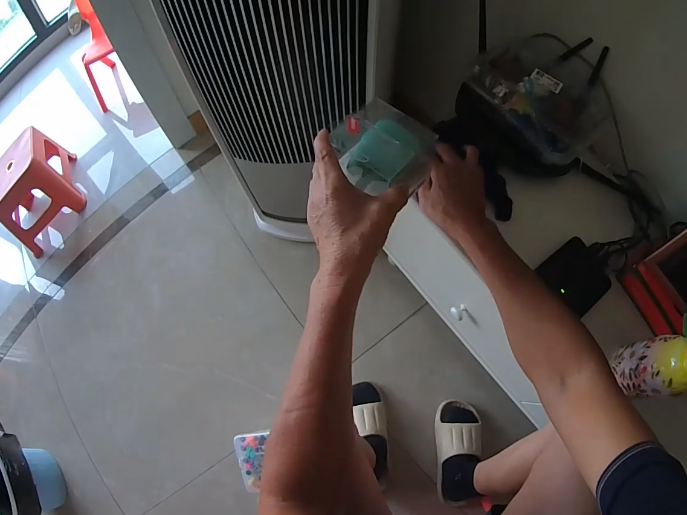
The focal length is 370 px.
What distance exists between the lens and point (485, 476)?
1.826ft

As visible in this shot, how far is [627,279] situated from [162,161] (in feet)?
4.161

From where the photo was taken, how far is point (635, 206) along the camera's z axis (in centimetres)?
50.3

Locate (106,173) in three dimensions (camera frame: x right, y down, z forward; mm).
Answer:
(-1676, -566, 2148)

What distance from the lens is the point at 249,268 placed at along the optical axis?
0.950m

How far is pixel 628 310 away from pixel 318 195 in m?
0.489

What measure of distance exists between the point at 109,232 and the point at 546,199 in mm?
1199

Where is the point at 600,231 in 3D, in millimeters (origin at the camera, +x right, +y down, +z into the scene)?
(404, -42, 486)

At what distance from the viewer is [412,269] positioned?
2.566 ft

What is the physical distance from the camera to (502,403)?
2.518 ft

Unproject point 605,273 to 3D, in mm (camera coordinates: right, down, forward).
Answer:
(399, 25, 468)

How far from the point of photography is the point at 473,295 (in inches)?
24.73

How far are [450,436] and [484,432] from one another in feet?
0.311

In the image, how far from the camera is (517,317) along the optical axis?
366mm

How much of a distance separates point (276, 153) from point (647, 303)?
0.654 metres

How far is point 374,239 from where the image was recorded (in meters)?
0.345

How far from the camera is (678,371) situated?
0.288 m

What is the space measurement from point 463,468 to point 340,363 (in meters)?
0.569
